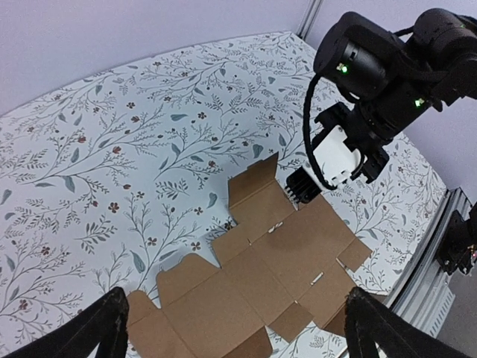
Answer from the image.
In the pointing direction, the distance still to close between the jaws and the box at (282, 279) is 189 mm.
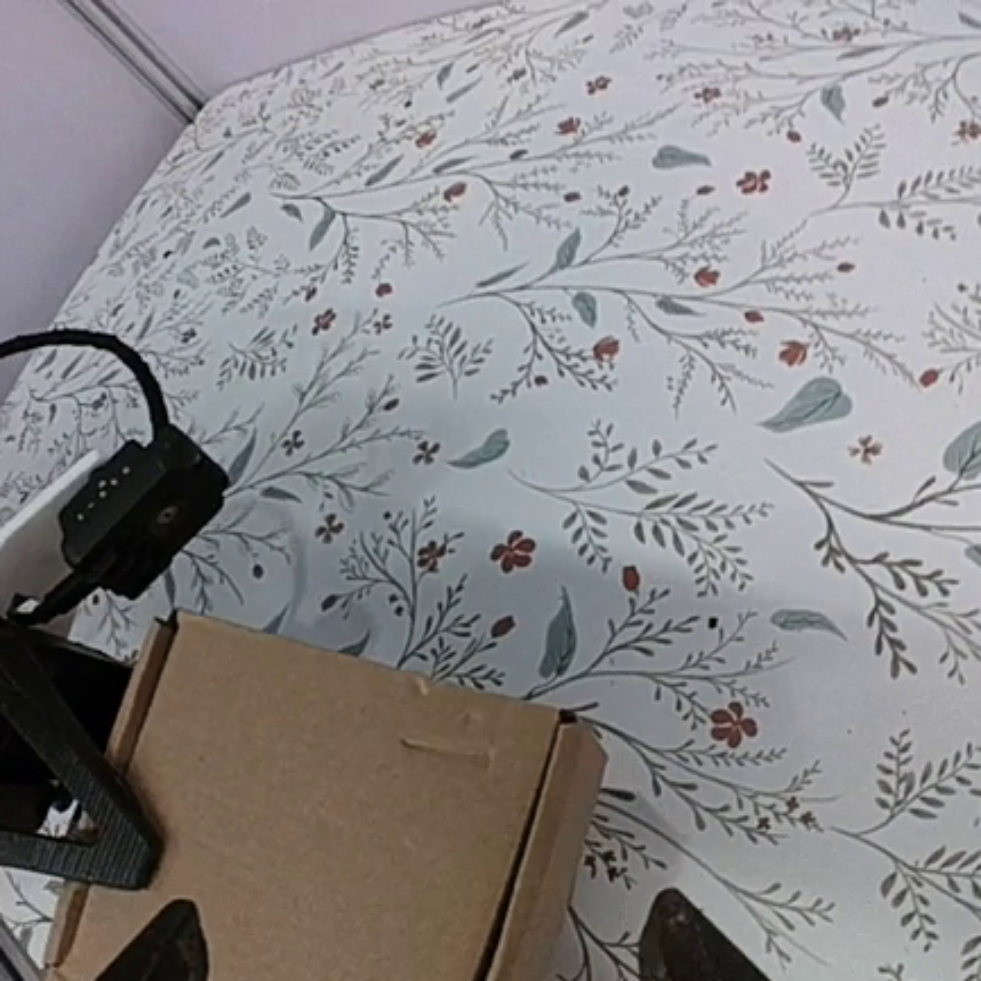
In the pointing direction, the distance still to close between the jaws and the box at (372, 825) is 53 mm.
